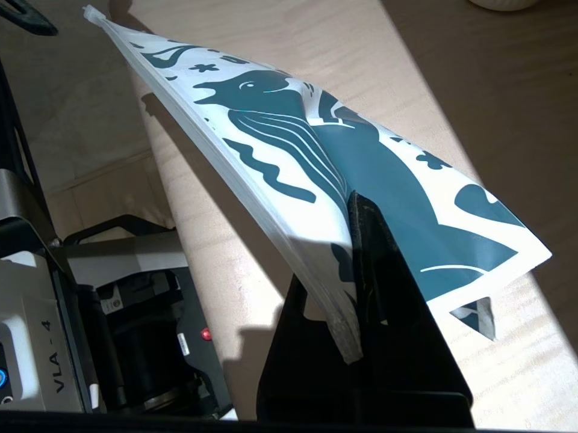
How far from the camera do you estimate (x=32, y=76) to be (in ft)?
4.02

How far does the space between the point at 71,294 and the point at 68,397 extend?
10.5 centimetres

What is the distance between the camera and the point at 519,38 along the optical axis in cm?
29.4

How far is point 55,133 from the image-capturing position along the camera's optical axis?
1165 millimetres

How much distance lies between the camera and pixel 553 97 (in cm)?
27.9

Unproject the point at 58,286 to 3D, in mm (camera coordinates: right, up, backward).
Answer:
(-217, -66, -378)

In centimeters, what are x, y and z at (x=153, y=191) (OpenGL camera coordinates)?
(-37.2, 7.0, -109.7)

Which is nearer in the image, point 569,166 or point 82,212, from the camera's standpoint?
point 569,166

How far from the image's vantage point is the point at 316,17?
0.31 m

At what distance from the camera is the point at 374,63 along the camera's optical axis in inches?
11.52

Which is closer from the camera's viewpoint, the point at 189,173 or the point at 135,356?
the point at 189,173

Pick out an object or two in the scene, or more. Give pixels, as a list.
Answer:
- bag [286, 138]

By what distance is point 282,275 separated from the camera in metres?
0.25

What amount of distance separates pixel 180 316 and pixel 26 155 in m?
0.43

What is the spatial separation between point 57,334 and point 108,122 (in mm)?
960

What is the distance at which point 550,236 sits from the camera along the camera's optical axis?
0.25 m

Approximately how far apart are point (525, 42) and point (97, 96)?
120.1cm
